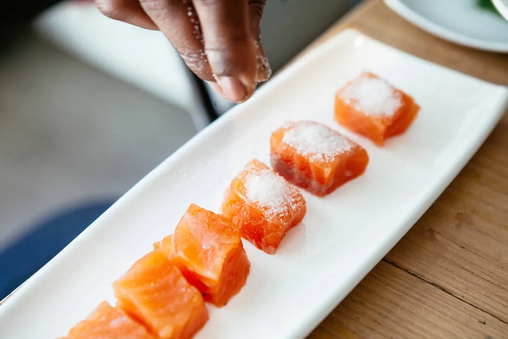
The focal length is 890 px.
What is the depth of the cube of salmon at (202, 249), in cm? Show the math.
Opposite edges: (180, 219), (244, 285)
Real span ~ 3.4 cm
Span in the image = sqrt((244 - 180)**2 + (285 - 219)**2) = 92 px
Distance = focal length * real span / span in the image = 890 * 3.4 / 92 = 32.9 cm
